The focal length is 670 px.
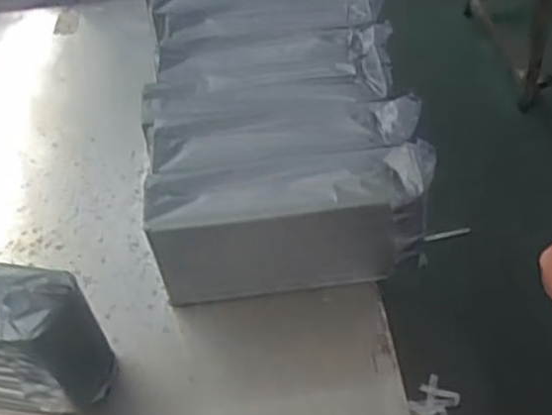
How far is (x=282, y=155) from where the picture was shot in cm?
75.4

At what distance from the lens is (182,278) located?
76.6cm

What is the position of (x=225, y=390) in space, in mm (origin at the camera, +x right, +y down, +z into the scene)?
(-53, 192, 707)

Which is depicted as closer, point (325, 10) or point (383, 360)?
point (383, 360)

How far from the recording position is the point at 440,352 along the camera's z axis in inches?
66.39

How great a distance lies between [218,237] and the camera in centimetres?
72.0

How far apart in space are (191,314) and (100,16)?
2.484ft

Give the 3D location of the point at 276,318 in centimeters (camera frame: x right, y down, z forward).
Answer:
(0.1, 12.5, 76.0)

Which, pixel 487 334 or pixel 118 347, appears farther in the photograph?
pixel 487 334

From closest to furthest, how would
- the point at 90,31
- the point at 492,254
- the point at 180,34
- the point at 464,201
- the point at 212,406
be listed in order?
the point at 212,406 < the point at 180,34 < the point at 90,31 < the point at 492,254 < the point at 464,201

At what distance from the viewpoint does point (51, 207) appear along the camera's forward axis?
3.078ft

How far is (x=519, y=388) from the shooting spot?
5.193 feet

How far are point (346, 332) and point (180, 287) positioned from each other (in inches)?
7.75

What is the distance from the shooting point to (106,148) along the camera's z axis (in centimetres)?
103.3

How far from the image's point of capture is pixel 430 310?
1787 millimetres

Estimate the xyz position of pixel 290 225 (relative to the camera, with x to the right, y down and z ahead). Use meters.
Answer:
(0.015, 0.019, 0.714)

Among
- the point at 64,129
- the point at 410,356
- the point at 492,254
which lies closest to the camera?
the point at 64,129

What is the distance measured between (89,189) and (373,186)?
45.3cm

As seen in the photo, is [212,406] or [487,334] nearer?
[212,406]

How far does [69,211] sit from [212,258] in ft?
0.943

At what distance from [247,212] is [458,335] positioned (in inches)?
46.67

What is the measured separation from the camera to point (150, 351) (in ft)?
2.492

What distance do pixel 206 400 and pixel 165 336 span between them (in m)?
0.100
